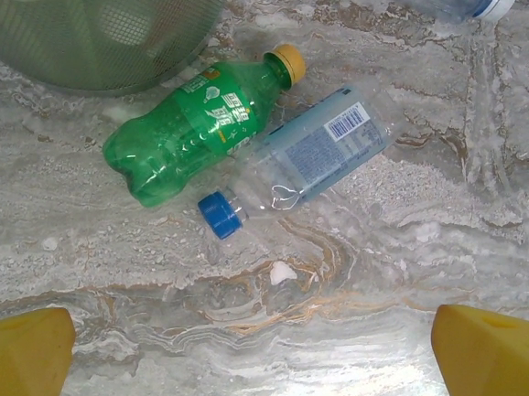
- Which thing is bigger actually, the blue cap seen at <218, 212> or the green bottle?
- Between the green bottle and the blue cap seen at <218, 212>, the bigger item is the green bottle.
- I'd like to know the width of the green bottle. Round it.
- To grasp the green bottle, the gripper must open about 6 centimetres.
- Does the blue cap seen at <218, 212> surpass 1 centimetre in width? Write 1 for yes and 0 for no.
- 1
